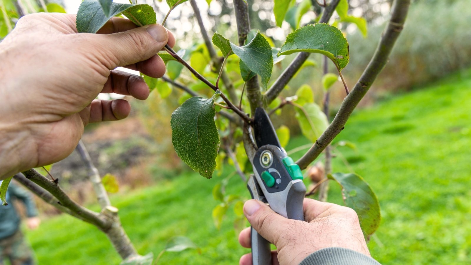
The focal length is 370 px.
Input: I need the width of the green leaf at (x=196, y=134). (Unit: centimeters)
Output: That'd be about 4.0 cm.
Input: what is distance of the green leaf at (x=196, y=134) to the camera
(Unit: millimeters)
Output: I'd estimate 325 mm.
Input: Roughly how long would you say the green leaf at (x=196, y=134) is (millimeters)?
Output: Around 70 mm, longest side.
